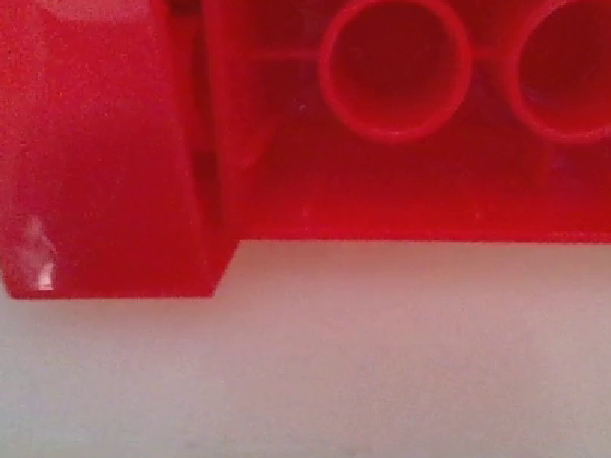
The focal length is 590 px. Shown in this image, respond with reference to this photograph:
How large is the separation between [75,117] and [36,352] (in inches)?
1.11

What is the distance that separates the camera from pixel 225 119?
51 mm

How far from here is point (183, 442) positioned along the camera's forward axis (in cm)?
5.8

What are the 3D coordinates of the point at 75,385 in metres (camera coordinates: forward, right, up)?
(0.061, -0.023, -0.016)

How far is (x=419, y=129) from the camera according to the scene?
5.1cm

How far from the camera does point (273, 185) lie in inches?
2.20

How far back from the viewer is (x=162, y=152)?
0.05 m

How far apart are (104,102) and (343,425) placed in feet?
0.12

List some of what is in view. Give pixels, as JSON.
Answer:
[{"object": "white bin", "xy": [332, 386]}]

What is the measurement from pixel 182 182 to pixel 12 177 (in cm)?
1.4

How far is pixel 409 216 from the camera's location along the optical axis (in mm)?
54

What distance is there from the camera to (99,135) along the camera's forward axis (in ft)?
0.16

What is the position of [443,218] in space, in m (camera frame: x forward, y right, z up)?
(0.053, 0.013, 0.001)

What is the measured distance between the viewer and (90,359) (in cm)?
6.1
